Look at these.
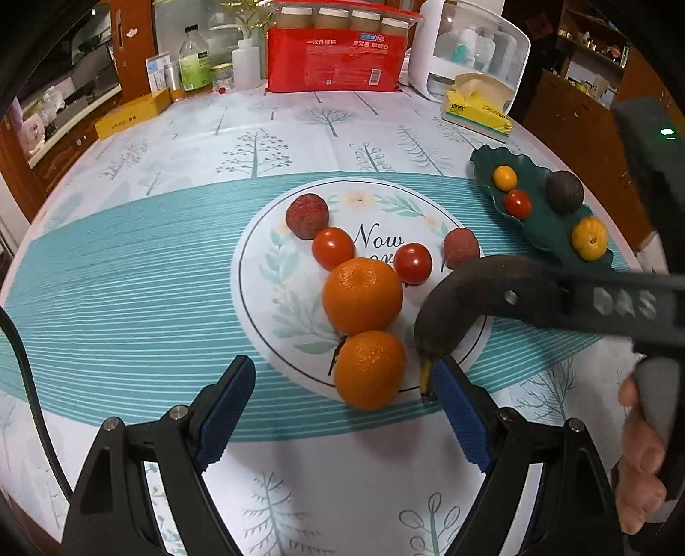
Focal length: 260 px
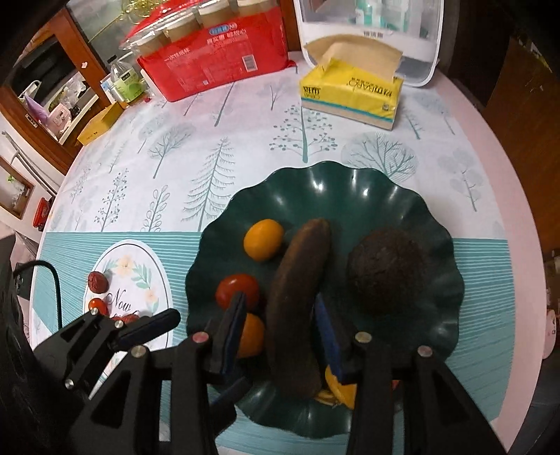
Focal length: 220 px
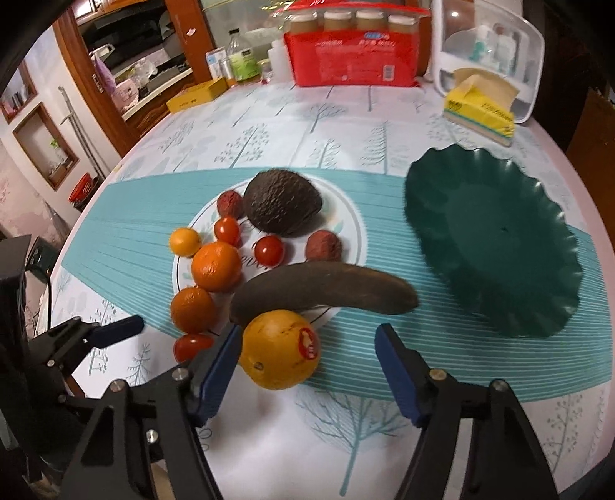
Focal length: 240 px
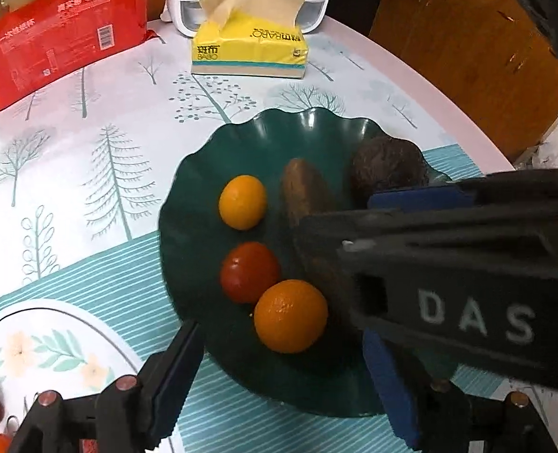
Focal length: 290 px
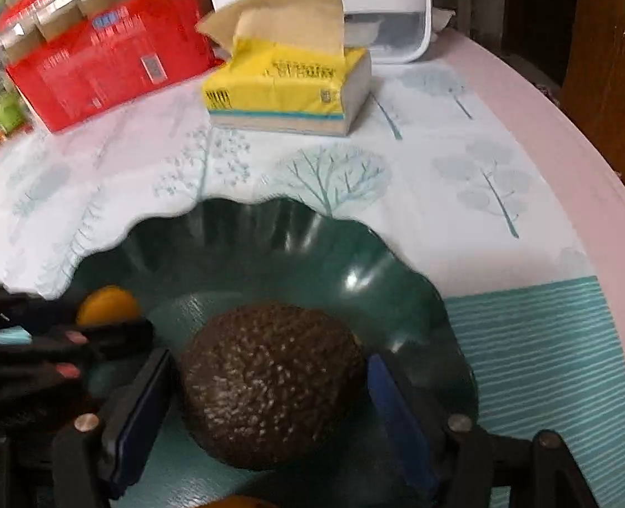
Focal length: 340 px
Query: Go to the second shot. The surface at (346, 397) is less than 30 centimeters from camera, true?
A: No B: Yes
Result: B
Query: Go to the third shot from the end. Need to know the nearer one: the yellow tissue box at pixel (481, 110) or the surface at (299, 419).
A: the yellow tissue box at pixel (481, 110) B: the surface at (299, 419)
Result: B
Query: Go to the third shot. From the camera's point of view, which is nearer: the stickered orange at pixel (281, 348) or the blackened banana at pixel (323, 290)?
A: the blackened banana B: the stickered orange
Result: B
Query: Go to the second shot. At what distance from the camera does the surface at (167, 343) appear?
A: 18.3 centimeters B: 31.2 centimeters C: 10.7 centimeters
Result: A
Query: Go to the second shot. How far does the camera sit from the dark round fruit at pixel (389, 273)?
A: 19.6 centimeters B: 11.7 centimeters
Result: B
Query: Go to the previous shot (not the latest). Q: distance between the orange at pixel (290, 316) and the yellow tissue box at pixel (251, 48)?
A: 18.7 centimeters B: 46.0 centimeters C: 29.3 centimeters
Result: C
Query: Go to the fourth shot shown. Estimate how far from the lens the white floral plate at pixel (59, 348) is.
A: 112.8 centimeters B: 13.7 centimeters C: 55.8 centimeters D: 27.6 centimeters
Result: B
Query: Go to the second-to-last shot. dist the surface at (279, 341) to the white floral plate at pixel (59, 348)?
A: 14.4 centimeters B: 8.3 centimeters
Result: A
